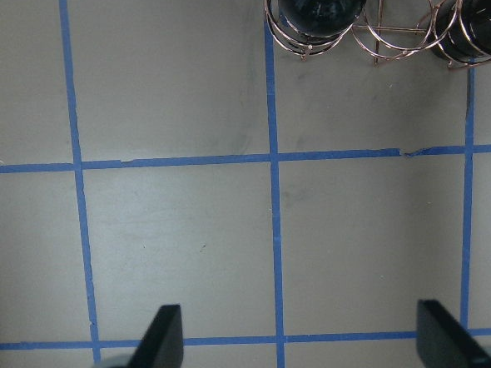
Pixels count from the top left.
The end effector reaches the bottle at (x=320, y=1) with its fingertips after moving 2.6 cm right, 17.0 cm up and 14.0 cm forward.
